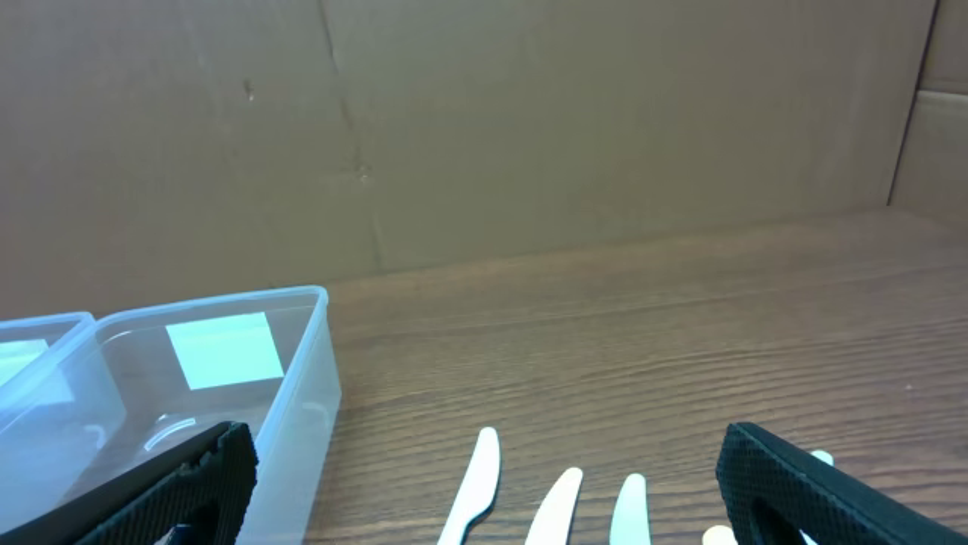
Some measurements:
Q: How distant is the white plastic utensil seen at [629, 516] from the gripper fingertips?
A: roughly 22.9 cm
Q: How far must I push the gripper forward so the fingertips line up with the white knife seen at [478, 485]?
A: roughly 15.7 cm
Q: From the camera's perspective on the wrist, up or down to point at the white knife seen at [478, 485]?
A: down
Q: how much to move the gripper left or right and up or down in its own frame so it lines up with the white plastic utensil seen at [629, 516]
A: 8.5 cm to the right, then 17.3 cm down
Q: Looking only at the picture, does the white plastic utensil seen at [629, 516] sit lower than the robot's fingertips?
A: yes
